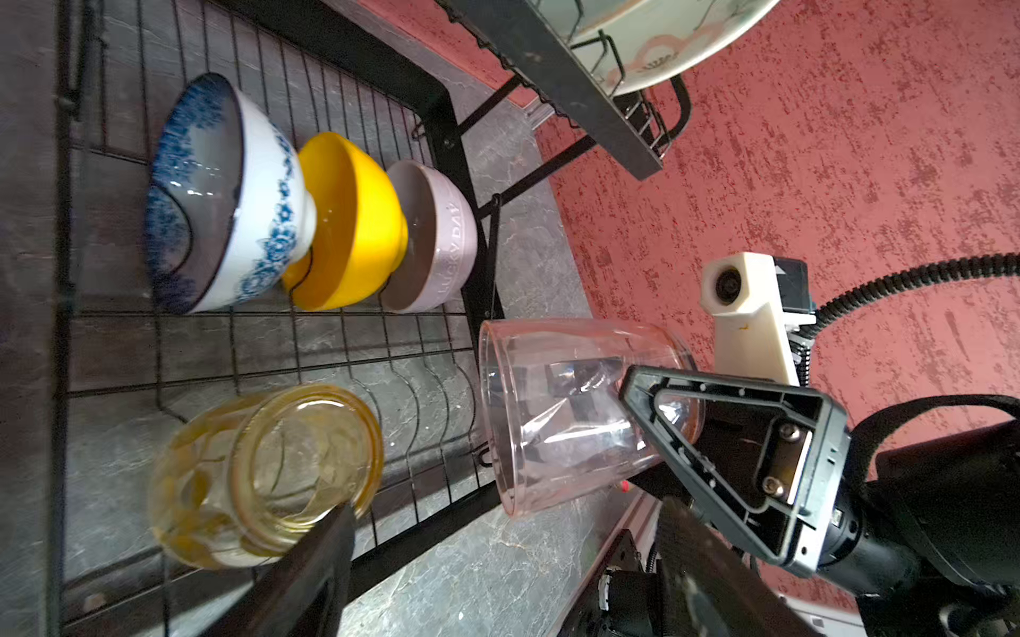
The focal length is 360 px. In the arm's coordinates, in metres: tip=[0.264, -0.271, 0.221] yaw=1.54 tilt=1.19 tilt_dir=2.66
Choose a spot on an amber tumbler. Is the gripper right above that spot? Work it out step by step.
Amber tumbler: pixel (264, 474)
Going straight down, the gripper lands at: (243, 533)
Offset right in the image: about -0.031 m, after correcting for the viewing angle (in raw pixels, the point is right of the landing spot)
Offset up in the image: about 0.018 m
Image right, in the arm's axes = (cos(yaw), sin(yaw)) = (cos(1.54), sin(1.54)) = (0.031, 1.000)
Image up, in the arm's axes = (-sin(yaw), cos(yaw)) = (-1.000, 0.031)
Move = offset right * image right + offset up * image up = -0.031 * (0.031, 1.000) + 0.018 * (-1.000, 0.031) = (-0.019, -0.030) m
New position = tip + move = (0.264, -0.271) + (-0.019, -0.030) = (0.245, -0.301) m
Distance to move = sqrt((-0.019)^2 + (-0.030)^2) = 0.036 m
Lined up (within 0.02 m)? 0.036 >= 0.02, so no
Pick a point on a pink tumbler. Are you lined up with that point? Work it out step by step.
Pink tumbler: pixel (574, 413)
Going straight down, the gripper lands at: (243, 533)
Offset right in the image: about 0.042 m
Offset up in the image: about 0.036 m
Image right, in the arm's axes = (cos(yaw), sin(yaw)) = (cos(1.54), sin(1.54)) = (0.031, 1.000)
Image up, in the arm's axes = (-sin(yaw), cos(yaw)) = (-1.000, 0.031)
Move = offset right * image right + offset up * image up = 0.042 * (0.031, 1.000) + 0.036 * (-1.000, 0.031) = (-0.035, 0.043) m
New position = tip + move = (0.264, -0.271) + (-0.035, 0.043) = (0.229, -0.228) m
Distance to move = sqrt((-0.035)^2 + 0.043^2) = 0.055 m
Lined up (within 0.02 m)? 0.055 >= 0.02, so no
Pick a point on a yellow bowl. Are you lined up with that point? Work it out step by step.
Yellow bowl: pixel (354, 221)
Going straight down, the gripper lands at: (243, 533)
Offset right in the image: about -0.023 m, after correcting for the viewing angle (in raw pixels, the point is right of the landing spot)
Offset up in the image: about 0.146 m
Image right, in the arm's axes = (cos(yaw), sin(yaw)) = (cos(1.54), sin(1.54)) = (0.031, 1.000)
Image up, in the arm's axes = (-sin(yaw), cos(yaw)) = (-1.000, 0.031)
Move = offset right * image right + offset up * image up = -0.023 * (0.031, 1.000) + 0.146 * (-1.000, 0.031) = (-0.147, -0.018) m
New position = tip + move = (0.264, -0.271) + (-0.147, -0.018) = (0.117, -0.289) m
Distance to move = sqrt((-0.147)^2 + (-0.018)^2) = 0.148 m
Lined up (within 0.02 m)? 0.148 >= 0.02, so no
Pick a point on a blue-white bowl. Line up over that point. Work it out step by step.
Blue-white bowl: pixel (221, 192)
Going straight down, the gripper lands at: (243, 533)
Offset right in the image: about -0.080 m
Offset up in the image: about 0.181 m
Image right, in the arm's axes = (cos(yaw), sin(yaw)) = (cos(1.54), sin(1.54)) = (0.031, 1.000)
Image up, in the arm's axes = (-sin(yaw), cos(yaw)) = (-1.000, 0.031)
Move = offset right * image right + offset up * image up = -0.080 * (0.031, 1.000) + 0.181 * (-1.000, 0.031) = (-0.183, -0.074) m
New position = tip + move = (0.264, -0.271) + (-0.183, -0.074) = (0.081, -0.345) m
Distance to move = sqrt((-0.183)^2 + (-0.074)^2) = 0.197 m
Lined up to begin with (within 0.02 m)? 0.197 >= 0.02, so no
